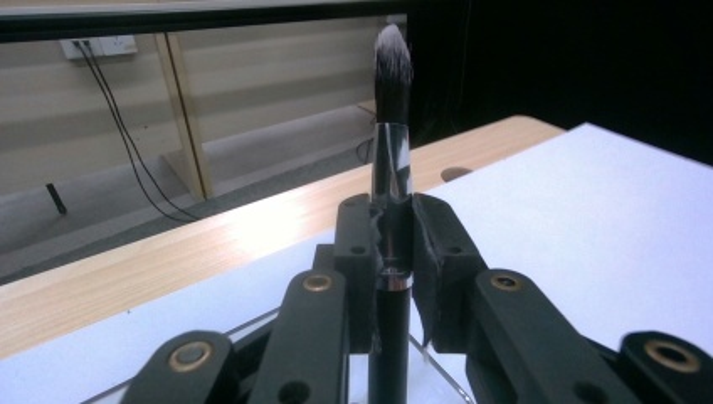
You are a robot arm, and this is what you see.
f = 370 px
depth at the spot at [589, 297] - 265 millimeters
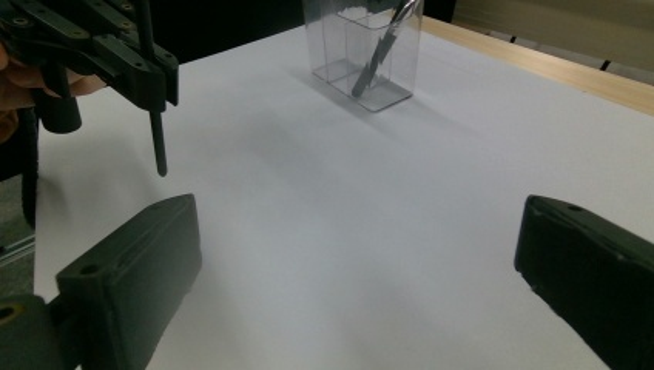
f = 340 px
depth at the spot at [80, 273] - 56 millimeters
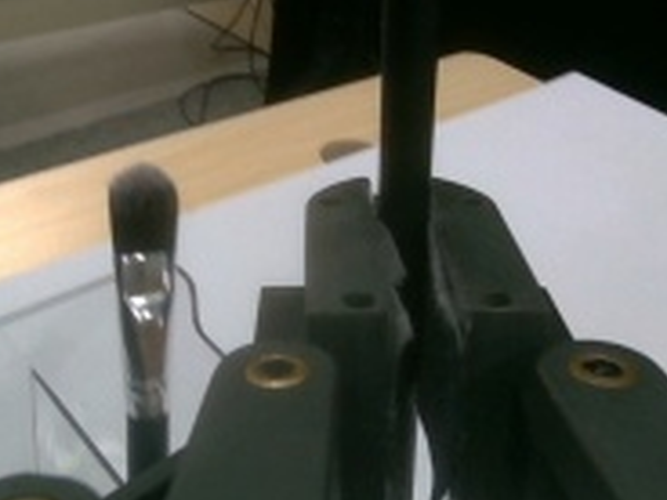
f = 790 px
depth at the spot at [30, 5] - 1472 millimeters
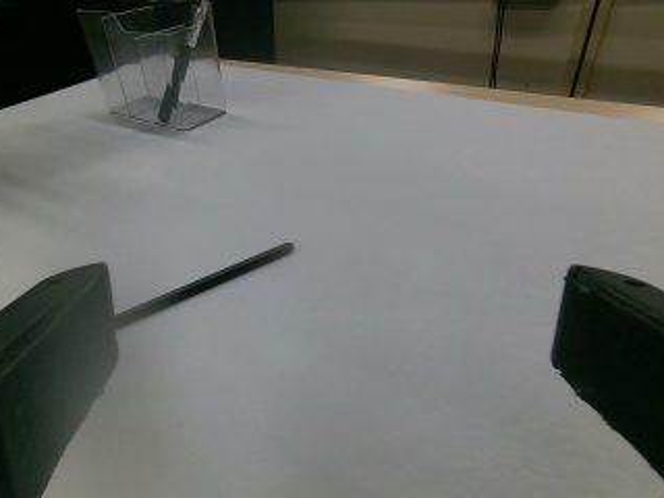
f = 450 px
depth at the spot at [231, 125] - 415 millimeters
